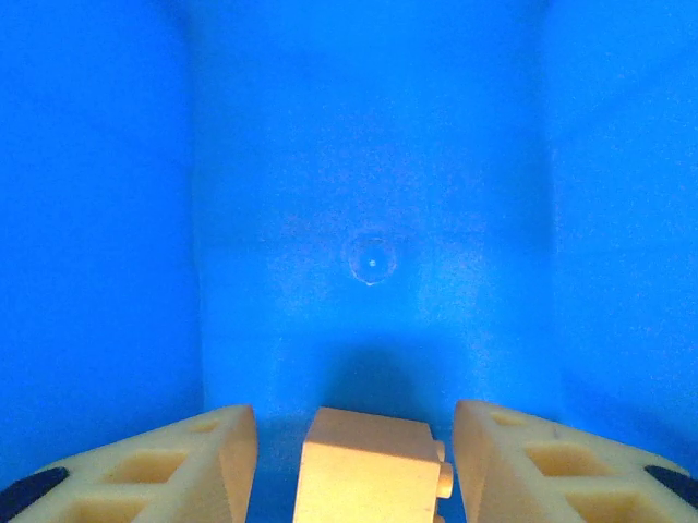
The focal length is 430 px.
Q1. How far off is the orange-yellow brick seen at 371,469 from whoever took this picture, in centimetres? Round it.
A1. 11

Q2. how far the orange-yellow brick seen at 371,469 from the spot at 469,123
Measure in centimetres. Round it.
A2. 11

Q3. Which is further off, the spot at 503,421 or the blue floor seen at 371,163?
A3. blue floor seen at 371,163

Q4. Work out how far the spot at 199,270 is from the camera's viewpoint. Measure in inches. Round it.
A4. 6

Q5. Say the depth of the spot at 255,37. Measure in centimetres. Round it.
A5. 15

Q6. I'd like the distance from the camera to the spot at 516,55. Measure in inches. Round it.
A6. 6

